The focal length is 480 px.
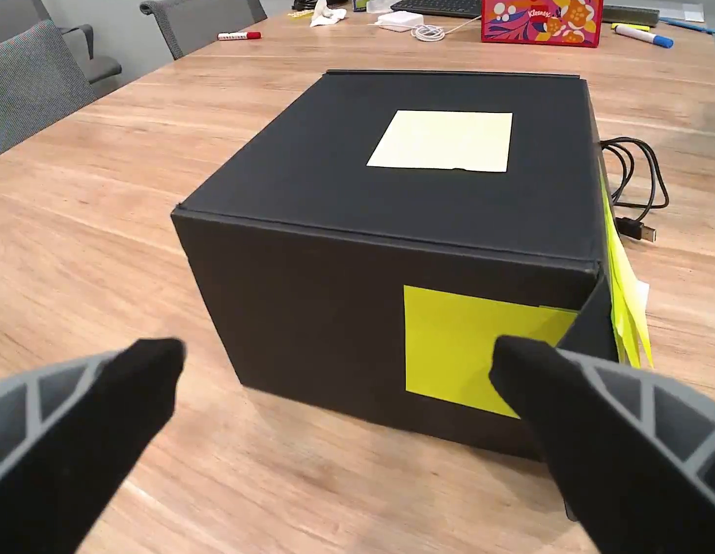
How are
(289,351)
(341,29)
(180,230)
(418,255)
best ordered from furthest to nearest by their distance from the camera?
(341,29) > (289,351) > (180,230) > (418,255)

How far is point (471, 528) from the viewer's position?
26.2 cm

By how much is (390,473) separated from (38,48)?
1.040m

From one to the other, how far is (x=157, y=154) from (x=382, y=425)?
543 mm

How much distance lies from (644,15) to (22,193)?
1.234 metres

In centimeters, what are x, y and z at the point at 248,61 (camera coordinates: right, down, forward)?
(-23.8, -47.1, 98.7)

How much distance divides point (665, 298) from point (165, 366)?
39.1cm

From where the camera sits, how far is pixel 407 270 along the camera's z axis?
0.707ft

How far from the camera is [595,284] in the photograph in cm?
18.6

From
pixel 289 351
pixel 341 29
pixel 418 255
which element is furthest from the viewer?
pixel 341 29

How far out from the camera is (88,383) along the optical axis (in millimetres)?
79

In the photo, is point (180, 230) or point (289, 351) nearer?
point (180, 230)

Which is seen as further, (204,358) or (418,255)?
(204,358)

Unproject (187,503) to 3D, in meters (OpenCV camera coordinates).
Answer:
(-0.102, 0.139, 0.286)

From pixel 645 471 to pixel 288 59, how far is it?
1.040 meters

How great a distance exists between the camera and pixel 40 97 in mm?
865

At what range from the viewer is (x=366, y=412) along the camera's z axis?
310mm

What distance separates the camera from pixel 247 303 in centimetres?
27.4

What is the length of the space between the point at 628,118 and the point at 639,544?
0.671 m

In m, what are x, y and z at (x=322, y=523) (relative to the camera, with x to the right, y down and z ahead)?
(-0.019, 0.140, 0.272)

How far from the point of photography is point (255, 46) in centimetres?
108.9

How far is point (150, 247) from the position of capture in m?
0.490

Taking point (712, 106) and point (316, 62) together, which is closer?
point (712, 106)
